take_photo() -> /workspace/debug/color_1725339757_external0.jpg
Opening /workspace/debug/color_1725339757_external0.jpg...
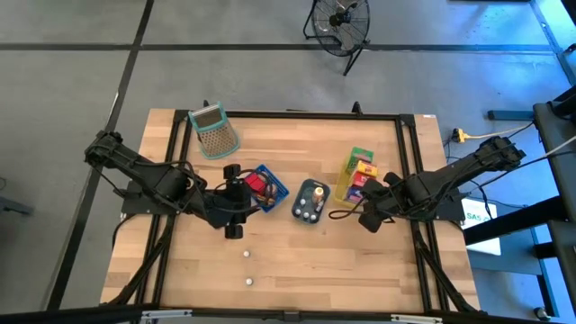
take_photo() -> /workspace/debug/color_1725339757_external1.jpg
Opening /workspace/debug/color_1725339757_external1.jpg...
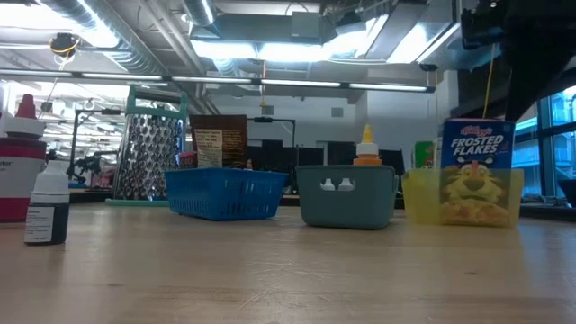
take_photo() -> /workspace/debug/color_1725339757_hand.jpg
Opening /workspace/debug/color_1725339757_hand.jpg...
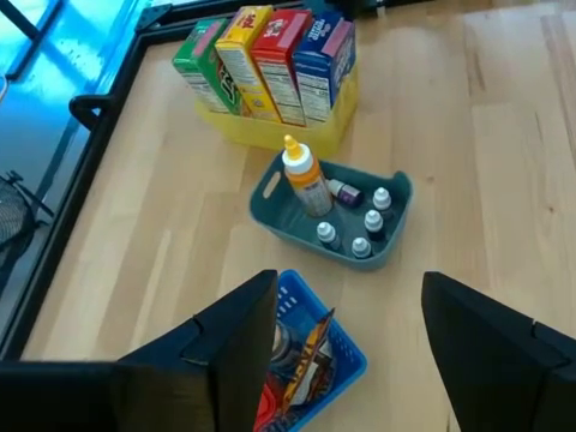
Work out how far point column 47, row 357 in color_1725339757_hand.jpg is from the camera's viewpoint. Approximately 46.6 cm.
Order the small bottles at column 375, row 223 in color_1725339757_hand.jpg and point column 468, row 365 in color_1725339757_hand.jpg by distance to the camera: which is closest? It looks like point column 468, row 365 in color_1725339757_hand.jpg is nearer.
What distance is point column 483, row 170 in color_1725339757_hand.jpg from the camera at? I'd estimate 40.9 cm.
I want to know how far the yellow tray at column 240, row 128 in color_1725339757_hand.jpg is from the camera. It's roughly 49.8 cm from the lens.
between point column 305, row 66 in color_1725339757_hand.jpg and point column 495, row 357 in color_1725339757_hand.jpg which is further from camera It would be point column 305, row 66 in color_1725339757_hand.jpg.
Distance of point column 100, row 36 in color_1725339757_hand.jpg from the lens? 255.9 cm or so.
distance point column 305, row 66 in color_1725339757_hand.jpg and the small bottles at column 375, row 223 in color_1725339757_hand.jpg It's about 17.3 cm.
